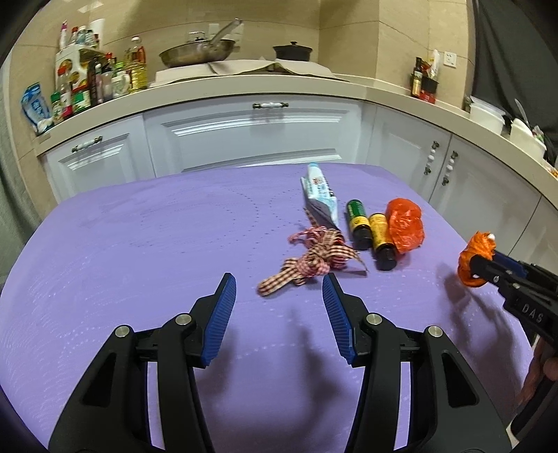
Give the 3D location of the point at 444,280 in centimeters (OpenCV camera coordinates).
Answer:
(18.9, 6.3, 19.0)

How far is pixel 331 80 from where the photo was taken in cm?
61.5

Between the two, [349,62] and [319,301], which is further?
[349,62]

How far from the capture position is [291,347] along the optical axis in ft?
0.48

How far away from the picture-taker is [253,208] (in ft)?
0.94

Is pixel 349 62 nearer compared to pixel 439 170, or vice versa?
pixel 439 170

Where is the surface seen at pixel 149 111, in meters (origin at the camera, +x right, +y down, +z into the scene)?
(-0.377, -0.328, 0.472)

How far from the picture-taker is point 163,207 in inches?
11.18

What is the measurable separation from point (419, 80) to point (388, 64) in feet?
0.55

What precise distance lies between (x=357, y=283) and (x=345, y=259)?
2.8cm

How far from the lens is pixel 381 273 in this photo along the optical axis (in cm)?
20.5

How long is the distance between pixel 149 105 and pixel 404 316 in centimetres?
70.4

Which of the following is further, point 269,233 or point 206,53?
point 206,53

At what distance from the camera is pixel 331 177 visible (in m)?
0.36

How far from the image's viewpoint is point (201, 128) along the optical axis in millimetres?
580

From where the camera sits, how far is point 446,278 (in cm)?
19.2

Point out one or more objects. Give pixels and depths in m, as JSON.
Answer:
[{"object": "yellow-labelled bottle", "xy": [380, 240], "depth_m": 0.213}, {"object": "metal pan", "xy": [195, 52], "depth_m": 0.543}, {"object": "red plastic bag", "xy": [405, 223], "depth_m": 0.194}, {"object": "green-labelled bottle", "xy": [357, 223], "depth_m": 0.235}, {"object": "black lidded pot", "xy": [292, 51], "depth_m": 0.721}, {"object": "purple cloth", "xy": [139, 244], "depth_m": 0.223}]

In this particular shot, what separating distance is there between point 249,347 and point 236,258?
0.313 feet
